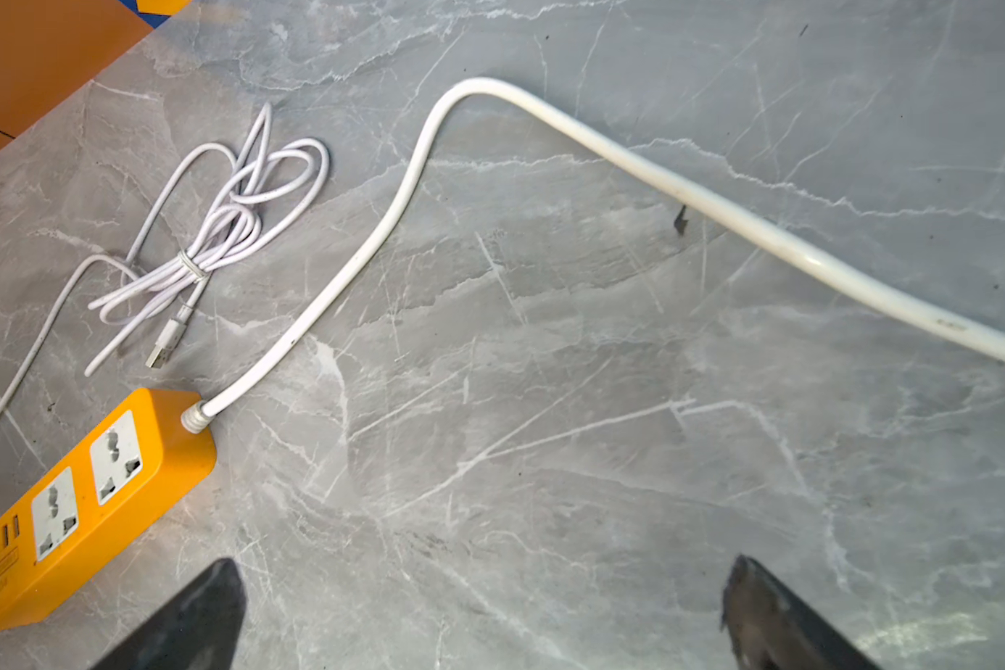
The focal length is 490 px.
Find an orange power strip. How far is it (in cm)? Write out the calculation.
Location: (138, 463)
Edges: (47, 474), (119, 552)
Span in the image = √((119 - 47)² + (552 - 474)²) = 106 px
Physical span ≈ 5.9 cm
Distance from the camera = focal length · physical span / span in the image = 490 · 5.9 / 106 = 27.3 cm
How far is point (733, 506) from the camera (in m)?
0.170
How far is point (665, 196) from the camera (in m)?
0.207
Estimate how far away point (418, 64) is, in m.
0.285
